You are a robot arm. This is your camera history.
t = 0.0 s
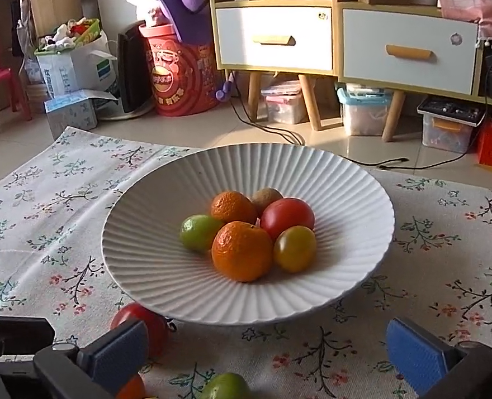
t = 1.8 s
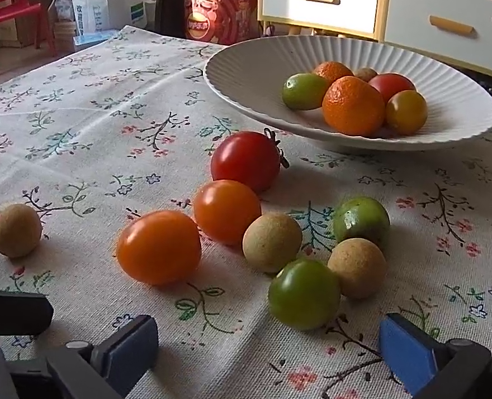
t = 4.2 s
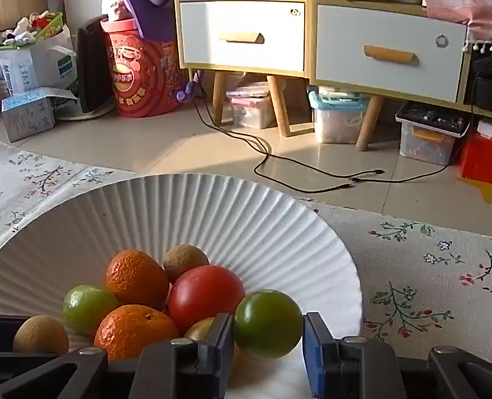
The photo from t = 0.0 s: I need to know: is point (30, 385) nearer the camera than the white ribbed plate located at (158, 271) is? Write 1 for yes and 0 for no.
1

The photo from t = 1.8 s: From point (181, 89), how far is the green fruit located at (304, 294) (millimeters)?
239 mm

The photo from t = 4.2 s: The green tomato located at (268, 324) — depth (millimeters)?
137 mm

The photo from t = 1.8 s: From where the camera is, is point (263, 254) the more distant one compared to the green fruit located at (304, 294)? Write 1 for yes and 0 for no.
1

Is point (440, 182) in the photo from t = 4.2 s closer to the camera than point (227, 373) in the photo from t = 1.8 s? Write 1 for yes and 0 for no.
0

